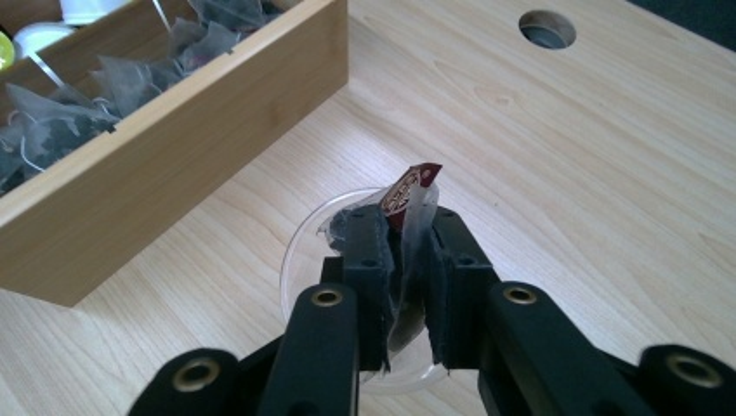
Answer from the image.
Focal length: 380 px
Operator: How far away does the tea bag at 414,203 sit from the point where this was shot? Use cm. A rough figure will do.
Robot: About 10 cm.
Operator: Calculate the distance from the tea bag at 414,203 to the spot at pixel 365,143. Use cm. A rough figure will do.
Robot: About 18 cm.
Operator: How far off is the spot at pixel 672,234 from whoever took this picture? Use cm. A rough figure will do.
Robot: About 24 cm.
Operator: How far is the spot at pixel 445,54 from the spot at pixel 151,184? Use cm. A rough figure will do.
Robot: About 24 cm.
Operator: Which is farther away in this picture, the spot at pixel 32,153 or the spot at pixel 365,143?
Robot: The spot at pixel 365,143.
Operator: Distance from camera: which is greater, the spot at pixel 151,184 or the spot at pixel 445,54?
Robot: The spot at pixel 445,54.
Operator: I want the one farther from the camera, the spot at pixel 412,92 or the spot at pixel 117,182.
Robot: The spot at pixel 412,92.
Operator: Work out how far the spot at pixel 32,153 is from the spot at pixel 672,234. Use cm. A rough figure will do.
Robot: About 37 cm.
